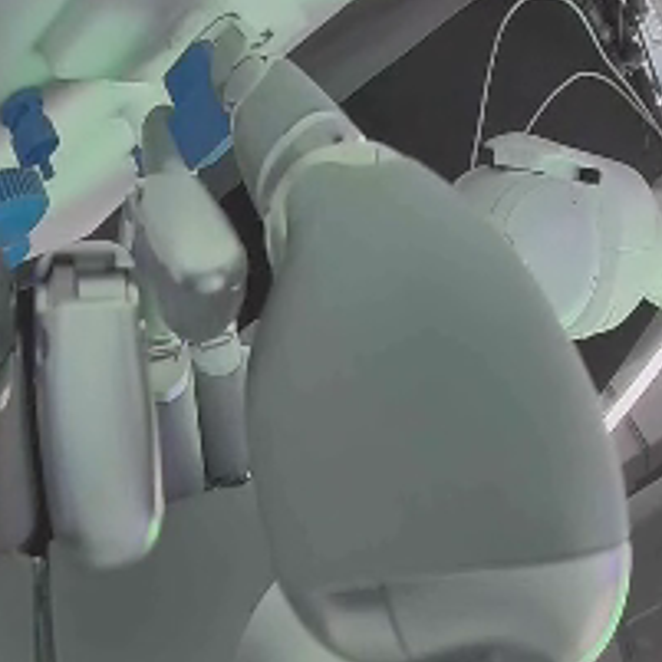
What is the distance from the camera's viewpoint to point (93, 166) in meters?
0.193

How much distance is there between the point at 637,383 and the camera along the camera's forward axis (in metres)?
2.218

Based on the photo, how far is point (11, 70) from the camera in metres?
0.087

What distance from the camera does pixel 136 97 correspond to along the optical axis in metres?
0.156

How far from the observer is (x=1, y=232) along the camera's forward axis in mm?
130

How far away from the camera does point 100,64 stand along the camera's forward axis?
10.2cm
